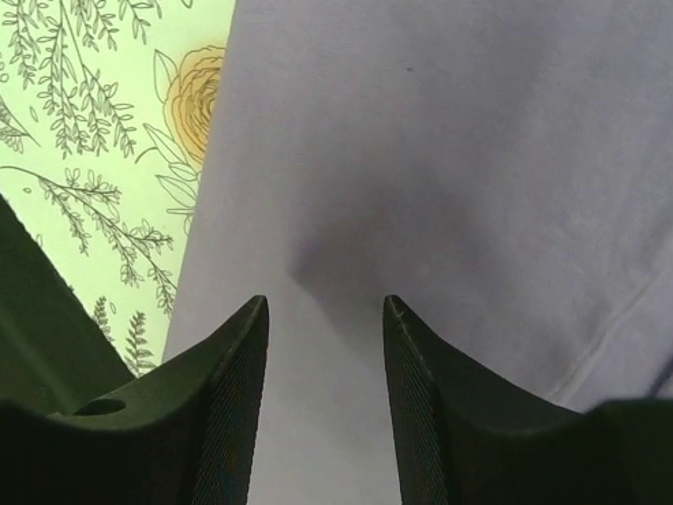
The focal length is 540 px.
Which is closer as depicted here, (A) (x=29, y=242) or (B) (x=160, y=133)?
(B) (x=160, y=133)

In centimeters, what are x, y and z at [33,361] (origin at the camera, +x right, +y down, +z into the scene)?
(-14.7, 5.3, 25.7)

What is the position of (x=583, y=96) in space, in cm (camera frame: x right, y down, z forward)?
(5.5, -3.5, 11.9)

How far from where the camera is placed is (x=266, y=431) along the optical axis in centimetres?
20.6

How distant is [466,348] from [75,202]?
152 millimetres

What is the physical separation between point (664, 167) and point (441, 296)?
0.064 meters

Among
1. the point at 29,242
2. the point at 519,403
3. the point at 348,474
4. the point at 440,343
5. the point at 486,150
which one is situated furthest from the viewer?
the point at 29,242

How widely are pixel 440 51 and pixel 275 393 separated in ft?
0.425

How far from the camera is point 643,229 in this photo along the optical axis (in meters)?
0.124

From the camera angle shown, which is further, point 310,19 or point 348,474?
point 348,474

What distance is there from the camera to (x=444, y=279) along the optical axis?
5.93 inches

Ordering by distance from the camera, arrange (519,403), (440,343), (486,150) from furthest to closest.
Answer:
1. (486,150)
2. (440,343)
3. (519,403)

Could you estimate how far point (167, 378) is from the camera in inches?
3.48

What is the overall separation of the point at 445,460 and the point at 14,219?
219mm

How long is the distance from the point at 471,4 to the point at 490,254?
0.203 ft

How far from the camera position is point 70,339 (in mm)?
238

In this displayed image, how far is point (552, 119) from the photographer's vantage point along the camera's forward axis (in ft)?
0.405

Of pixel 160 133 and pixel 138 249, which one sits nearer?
pixel 160 133

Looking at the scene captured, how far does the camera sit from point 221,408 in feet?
0.283

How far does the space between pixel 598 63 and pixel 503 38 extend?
21 millimetres

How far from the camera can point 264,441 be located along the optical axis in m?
0.208

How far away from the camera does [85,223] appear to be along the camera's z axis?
20.5 centimetres

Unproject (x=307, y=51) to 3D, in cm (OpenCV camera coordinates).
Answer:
(-0.8, -5.4, 14.2)
